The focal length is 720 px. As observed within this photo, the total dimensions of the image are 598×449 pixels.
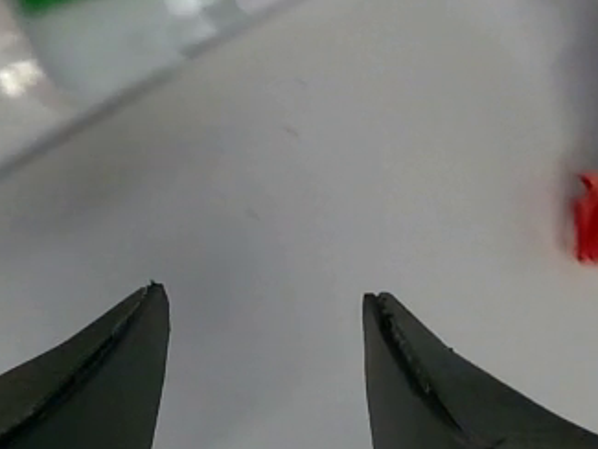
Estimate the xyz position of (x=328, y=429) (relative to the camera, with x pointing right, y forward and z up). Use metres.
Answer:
(0.014, 0.338, -0.096)

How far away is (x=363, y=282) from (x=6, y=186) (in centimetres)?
16.5

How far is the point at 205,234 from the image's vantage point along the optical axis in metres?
0.31

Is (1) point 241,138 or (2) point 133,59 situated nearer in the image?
(2) point 133,59

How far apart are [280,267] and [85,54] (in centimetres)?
12.2

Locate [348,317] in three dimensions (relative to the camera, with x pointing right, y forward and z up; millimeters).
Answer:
(23, 341, -44)

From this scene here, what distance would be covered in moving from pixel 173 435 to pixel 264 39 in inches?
6.87

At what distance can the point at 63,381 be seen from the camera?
0.09m

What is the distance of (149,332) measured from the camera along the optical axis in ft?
0.43

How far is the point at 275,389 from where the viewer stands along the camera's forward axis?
1.064 ft

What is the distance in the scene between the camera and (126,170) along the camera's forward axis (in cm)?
29.0

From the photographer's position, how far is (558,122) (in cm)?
40.3

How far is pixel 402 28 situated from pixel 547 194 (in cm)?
12.8

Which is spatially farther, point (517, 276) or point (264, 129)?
point (517, 276)

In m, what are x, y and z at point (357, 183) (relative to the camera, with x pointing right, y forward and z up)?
(0.028, 0.342, 0.020)

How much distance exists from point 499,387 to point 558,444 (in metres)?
0.02

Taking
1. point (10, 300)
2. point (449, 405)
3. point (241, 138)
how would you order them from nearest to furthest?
point (449, 405)
point (10, 300)
point (241, 138)

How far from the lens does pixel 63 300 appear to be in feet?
0.92

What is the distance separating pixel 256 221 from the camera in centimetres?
31.8

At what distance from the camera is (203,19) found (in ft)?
0.98

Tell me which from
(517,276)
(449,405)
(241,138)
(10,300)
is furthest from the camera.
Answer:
(517,276)

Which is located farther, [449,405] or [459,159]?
[459,159]

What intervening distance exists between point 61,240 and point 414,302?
173 mm
